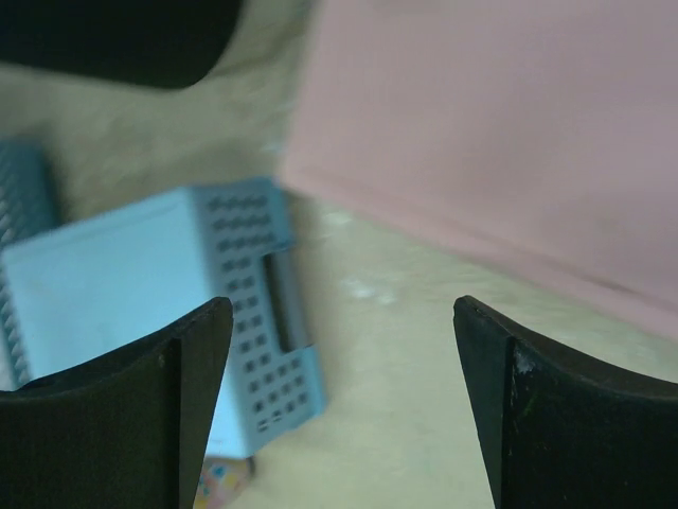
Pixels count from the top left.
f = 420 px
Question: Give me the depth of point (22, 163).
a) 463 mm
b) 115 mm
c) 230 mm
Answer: a

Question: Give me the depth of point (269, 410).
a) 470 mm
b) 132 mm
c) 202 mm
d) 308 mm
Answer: d

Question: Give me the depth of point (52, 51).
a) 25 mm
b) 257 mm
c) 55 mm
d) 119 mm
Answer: b

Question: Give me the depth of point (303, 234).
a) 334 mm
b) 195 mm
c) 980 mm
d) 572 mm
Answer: a

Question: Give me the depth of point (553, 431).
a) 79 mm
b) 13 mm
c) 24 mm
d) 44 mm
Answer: a

